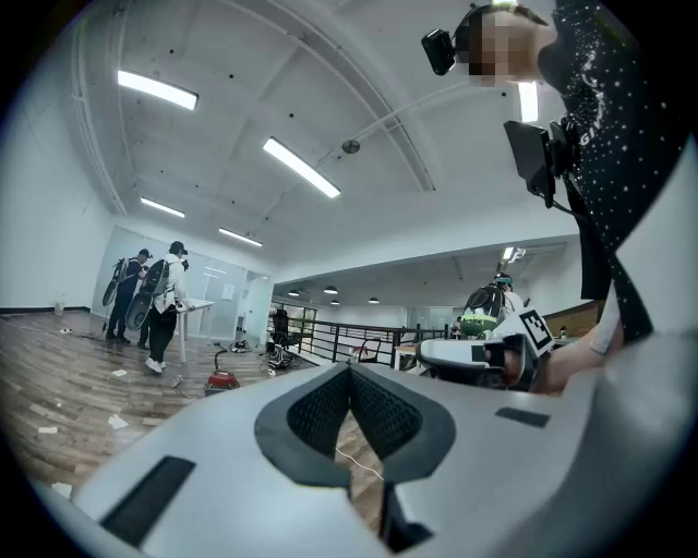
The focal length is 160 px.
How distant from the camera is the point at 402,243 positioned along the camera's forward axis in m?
2.907

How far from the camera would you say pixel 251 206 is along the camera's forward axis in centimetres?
410.3

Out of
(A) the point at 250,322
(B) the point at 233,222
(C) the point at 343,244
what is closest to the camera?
(C) the point at 343,244

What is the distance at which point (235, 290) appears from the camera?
4838 mm

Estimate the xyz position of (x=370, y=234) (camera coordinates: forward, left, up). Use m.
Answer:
(3.474, -0.458, 0.970)

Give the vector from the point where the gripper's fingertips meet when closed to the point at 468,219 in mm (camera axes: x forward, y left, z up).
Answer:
(2105, -1899, 1016)

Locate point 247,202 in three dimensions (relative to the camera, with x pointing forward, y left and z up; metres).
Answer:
(3.925, 2.844, 2.167)

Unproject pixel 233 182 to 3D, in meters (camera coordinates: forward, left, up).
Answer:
(3.197, 2.806, 2.375)

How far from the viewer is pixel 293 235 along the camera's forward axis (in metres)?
5.590

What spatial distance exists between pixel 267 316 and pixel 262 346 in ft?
4.312

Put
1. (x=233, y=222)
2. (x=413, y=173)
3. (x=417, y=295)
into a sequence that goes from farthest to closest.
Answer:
(x=417, y=295) → (x=233, y=222) → (x=413, y=173)

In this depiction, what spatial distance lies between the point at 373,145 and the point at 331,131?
72.3 cm

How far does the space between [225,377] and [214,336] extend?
177.51 inches

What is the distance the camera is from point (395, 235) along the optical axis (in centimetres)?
305.2

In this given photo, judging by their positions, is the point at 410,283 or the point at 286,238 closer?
the point at 286,238

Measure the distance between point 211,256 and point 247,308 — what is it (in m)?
2.220

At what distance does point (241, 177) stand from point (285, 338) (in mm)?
3933

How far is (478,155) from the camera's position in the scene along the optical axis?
1.951m

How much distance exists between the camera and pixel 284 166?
2873 mm

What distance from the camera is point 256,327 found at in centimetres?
548.5

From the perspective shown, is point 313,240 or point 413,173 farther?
point 313,240

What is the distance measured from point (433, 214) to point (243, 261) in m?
5.750

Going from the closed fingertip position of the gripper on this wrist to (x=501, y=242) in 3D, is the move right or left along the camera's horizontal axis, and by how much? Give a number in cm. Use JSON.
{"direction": "right", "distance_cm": 215.0}

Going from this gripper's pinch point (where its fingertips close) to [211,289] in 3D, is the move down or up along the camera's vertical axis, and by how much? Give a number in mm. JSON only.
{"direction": "down", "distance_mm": 251}

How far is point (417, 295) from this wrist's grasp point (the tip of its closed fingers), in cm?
700.1

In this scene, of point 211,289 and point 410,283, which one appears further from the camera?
point 410,283

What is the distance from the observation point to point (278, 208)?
4.211m
